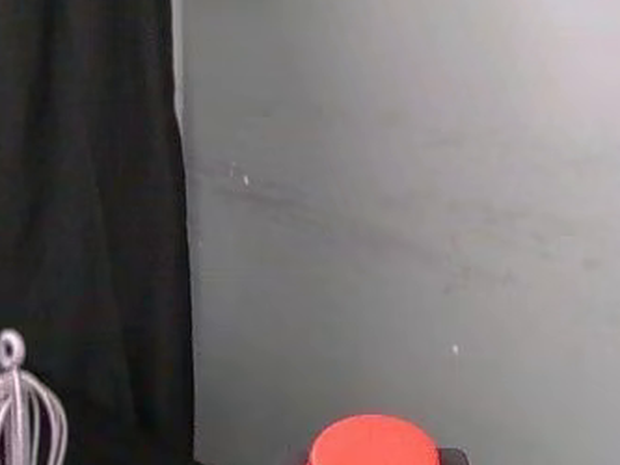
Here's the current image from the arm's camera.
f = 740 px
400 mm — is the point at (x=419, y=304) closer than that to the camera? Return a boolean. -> false
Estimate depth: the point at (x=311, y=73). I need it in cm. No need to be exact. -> Depth: 87 cm.
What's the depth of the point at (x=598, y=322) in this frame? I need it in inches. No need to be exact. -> About 29 in.
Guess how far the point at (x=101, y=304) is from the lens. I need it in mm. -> Around 1066 mm.
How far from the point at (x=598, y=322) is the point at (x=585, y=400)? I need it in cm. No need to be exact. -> Straight line: 9 cm.
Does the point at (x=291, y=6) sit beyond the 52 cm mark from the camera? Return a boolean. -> true
